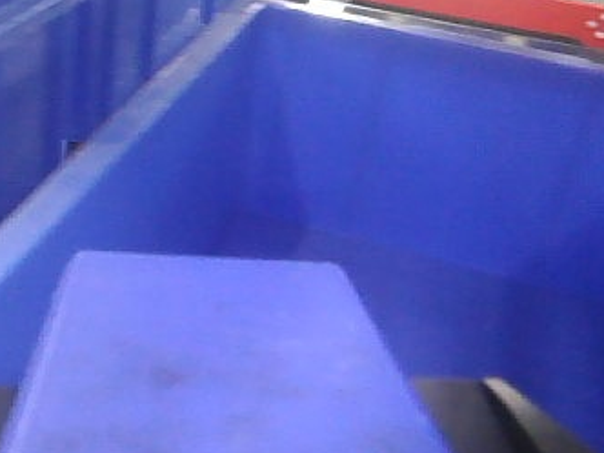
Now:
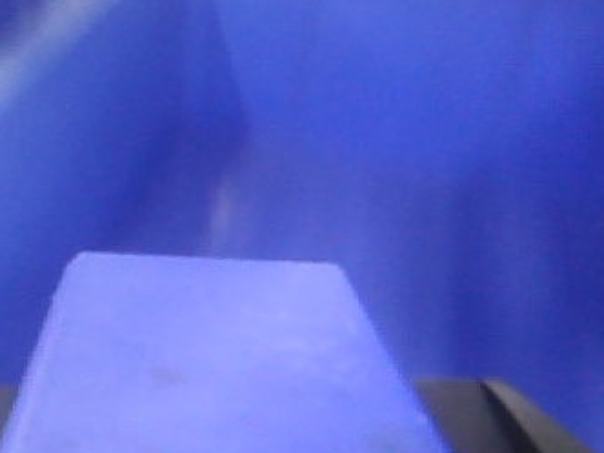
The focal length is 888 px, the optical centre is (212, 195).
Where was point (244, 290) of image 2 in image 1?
moved
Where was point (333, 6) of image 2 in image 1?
[393, 98]
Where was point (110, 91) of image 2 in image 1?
[181, 171]
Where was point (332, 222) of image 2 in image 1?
[384, 305]
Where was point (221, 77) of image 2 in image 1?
[281, 159]
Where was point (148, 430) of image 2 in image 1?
moved
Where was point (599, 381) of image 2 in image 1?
out of view
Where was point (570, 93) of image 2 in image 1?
out of view
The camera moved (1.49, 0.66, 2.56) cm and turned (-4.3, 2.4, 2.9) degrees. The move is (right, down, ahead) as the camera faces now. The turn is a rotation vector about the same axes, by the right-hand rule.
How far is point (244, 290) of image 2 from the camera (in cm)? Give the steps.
Same point in image 1: it moved, so can't triangulate
Depth by eye ≈ 11.0 cm
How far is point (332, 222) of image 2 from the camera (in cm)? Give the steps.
Same point in image 1: (384, 305)
Lens distortion: small
Without the rotation = (384, 305) rotated by (4.3, -2.4, -2.9) degrees = (348, 230)
Shift in x = 348 - 332 = 16 px
Pixels from centre = 348 - 212 = 136 px
Depth = (focal length × move right - pixels from centre × move ahead) / shift = (888 × 1.49 - 136 × 2.56) / 16 = (1323.12 - 348.16) / 16 = 974.96 / 16 = 60.9 cm
